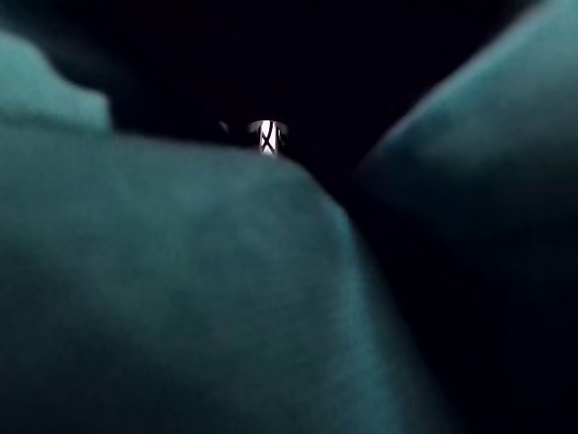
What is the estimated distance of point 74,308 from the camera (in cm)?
2.3

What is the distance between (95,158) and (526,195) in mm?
47

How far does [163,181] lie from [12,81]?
0.019 metres

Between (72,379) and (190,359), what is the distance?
0.023m

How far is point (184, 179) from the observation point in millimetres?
33

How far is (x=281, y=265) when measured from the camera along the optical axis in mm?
33

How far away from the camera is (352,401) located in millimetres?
29

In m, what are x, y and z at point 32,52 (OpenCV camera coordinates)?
(-0.034, -0.022, 0.034)

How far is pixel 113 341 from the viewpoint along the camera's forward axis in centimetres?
2.3

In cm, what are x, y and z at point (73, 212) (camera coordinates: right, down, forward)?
(-2.1, -0.1, 2.6)

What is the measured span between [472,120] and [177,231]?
40 millimetres

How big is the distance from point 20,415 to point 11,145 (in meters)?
0.029

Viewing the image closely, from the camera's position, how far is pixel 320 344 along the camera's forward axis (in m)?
0.030

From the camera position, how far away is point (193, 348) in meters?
0.025

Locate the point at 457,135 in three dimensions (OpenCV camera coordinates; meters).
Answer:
(0.023, -0.013, 0.038)

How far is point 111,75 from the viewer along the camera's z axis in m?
0.043

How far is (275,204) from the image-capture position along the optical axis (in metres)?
0.036
